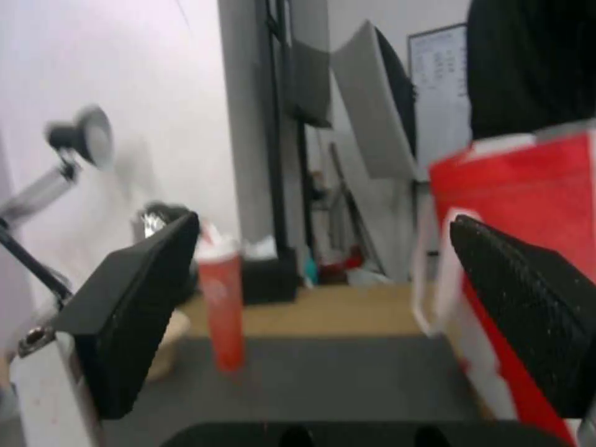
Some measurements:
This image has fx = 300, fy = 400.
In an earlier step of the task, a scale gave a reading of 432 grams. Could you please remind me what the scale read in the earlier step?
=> 432 grams
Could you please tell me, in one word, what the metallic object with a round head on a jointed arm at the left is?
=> Lamp
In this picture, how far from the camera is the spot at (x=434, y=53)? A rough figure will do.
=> Approx. 266 cm
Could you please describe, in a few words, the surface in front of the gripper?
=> A wooden table with a dark mat
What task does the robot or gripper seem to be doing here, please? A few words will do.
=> Reaching for a bag's handle
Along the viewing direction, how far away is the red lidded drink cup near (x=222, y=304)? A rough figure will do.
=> Approx. 56 cm
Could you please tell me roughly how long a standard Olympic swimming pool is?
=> 50 metres
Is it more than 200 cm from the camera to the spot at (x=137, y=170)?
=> No
